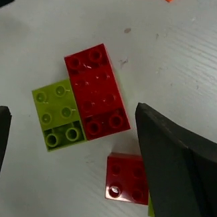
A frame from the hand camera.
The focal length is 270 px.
Q: Compute the distance along the gripper's forward axis from the finger tips to the red brick located at 97,89. Answer in cm.
A: 3.1 centimeters
Q: Compute the distance along the gripper's forward axis from the finger tips to the lime brick located at 59,115. Answer in cm.
A: 2.1 centimeters
Q: Is the small red square located at 128,179 left or right of the gripper, and by how much (cm)?
A: 4.0 centimeters right
Q: Relative to the gripper, is the lime brick located at 59,115 on the left?
A: yes
